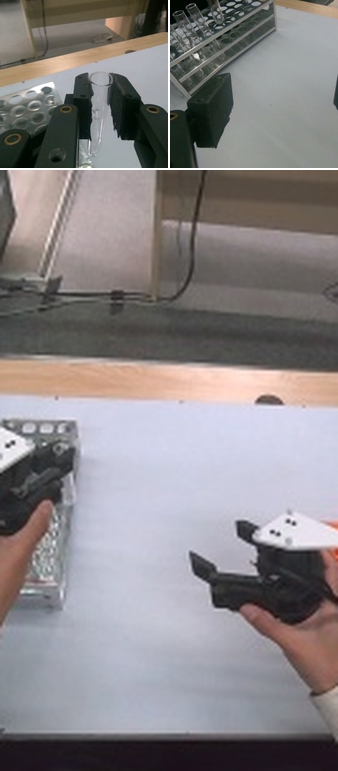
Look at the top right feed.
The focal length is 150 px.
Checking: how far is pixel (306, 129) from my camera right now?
About 19.2 centimeters from the camera.

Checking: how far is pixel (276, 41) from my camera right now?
About 32.9 centimeters from the camera.

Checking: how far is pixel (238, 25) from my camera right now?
About 31.1 centimeters from the camera.

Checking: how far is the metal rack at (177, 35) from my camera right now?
About 22.4 centimeters from the camera.

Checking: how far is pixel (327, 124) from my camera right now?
About 18.9 centimeters from the camera.

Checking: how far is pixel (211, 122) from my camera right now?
About 7.5 centimeters from the camera.

